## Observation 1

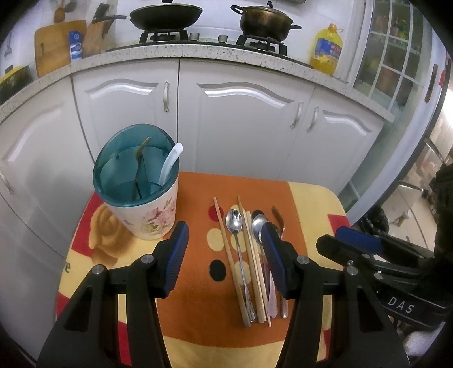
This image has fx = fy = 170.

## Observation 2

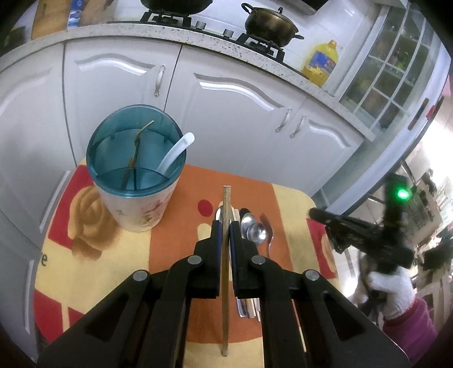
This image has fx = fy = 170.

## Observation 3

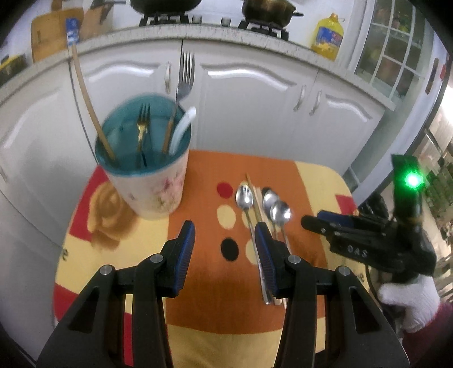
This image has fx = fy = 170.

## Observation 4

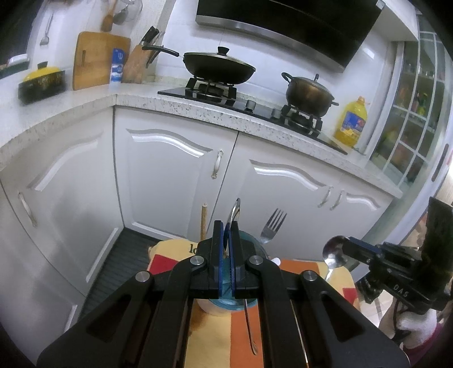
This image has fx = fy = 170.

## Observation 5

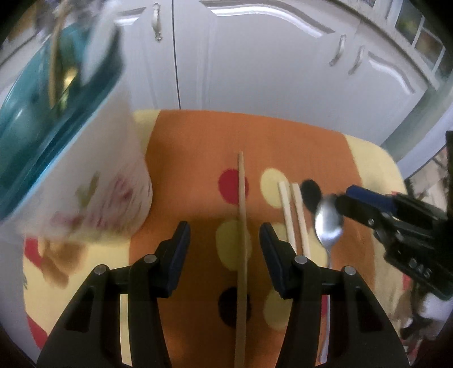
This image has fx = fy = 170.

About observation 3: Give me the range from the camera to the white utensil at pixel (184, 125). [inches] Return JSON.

{"estimate_in": 7.5}

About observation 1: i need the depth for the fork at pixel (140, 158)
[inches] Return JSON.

{"estimate_in": 9.5}

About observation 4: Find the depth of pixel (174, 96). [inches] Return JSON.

{"estimate_in": 20.6}

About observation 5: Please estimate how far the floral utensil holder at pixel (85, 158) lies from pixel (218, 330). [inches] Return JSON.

{"estimate_in": 5.7}

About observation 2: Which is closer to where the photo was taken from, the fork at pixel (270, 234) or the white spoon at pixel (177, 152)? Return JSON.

{"estimate": "white spoon"}

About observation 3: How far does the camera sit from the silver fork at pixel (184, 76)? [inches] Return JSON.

{"estimate_in": 7.4}

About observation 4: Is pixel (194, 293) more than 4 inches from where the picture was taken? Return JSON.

{"estimate": false}

